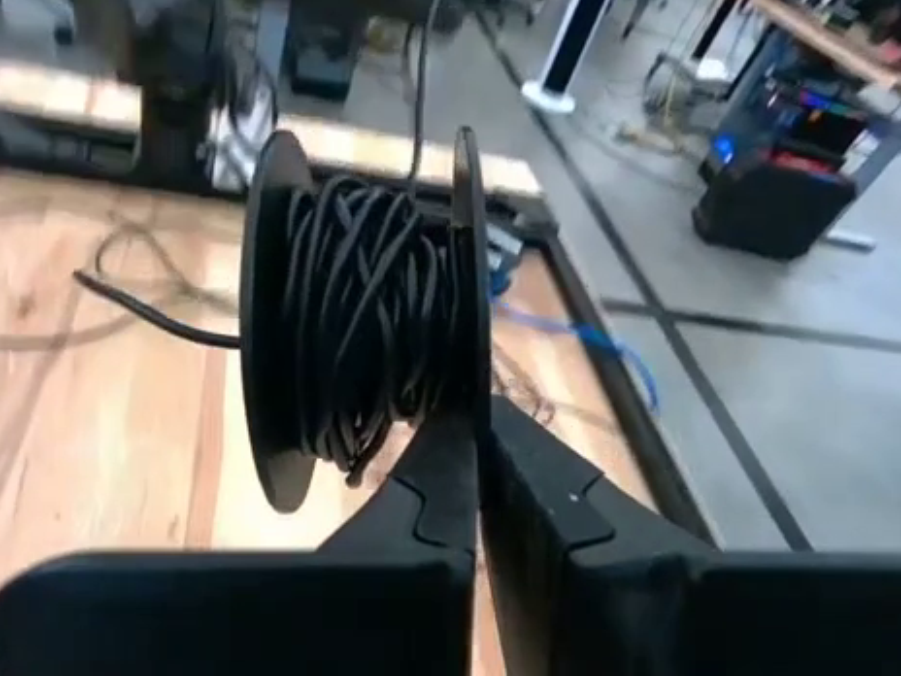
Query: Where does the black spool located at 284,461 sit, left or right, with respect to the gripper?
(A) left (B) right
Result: (A) left
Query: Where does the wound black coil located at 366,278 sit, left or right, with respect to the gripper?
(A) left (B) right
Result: (A) left
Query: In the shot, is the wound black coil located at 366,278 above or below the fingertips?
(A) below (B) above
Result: (B) above
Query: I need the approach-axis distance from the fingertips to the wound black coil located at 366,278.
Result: 0.8 centimetres
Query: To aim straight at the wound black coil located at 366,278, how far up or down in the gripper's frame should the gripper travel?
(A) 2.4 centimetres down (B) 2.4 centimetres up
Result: (B) 2.4 centimetres up
